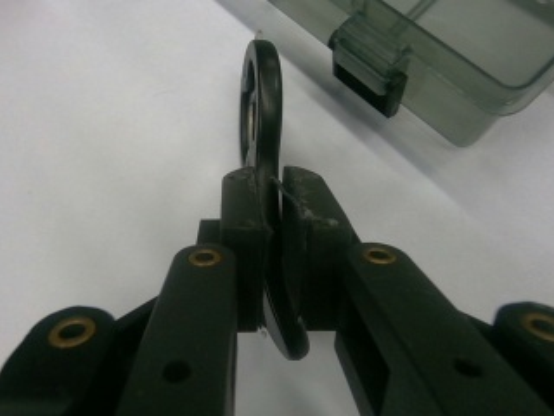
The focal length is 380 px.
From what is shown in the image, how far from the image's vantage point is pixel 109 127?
157 mm

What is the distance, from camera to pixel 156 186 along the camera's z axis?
0.483 ft

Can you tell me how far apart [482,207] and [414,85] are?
0.045 metres

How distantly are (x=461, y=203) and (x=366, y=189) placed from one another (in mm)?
30

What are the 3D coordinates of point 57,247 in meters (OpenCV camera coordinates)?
(-0.091, 0.016, 0.149)

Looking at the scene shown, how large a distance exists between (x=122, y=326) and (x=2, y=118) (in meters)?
0.163

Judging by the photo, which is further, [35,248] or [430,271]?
[35,248]

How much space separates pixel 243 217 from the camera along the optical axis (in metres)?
0.080

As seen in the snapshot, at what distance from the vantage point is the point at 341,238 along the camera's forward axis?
0.258 feet

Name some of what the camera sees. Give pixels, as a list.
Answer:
- black ring (262, 104)

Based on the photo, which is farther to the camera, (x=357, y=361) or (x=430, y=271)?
(x=430, y=271)

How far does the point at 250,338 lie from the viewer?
0.130m

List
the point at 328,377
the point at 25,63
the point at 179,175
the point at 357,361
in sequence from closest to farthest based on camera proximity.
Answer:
the point at 357,361 → the point at 328,377 → the point at 179,175 → the point at 25,63

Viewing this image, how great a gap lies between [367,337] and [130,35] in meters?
0.163

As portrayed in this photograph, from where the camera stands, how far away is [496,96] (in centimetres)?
9.6

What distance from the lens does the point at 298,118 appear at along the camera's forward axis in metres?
0.144

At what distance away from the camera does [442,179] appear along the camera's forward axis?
0.132 m

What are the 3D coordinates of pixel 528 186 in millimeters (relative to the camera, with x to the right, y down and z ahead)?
(80, -7, 128)
